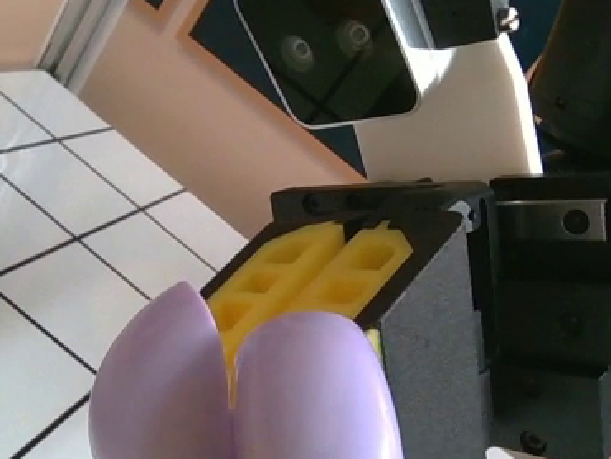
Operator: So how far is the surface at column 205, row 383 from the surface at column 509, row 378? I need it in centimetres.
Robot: 9.0 centimetres.
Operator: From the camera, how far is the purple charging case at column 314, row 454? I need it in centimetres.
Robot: 7.3 centimetres.
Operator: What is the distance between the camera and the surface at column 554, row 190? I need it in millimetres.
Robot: 156 millimetres.
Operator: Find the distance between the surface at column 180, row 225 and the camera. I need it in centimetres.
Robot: 62.1 centimetres.
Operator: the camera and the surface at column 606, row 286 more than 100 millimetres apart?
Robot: Yep.
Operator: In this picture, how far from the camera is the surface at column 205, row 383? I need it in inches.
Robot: 3.8 inches.
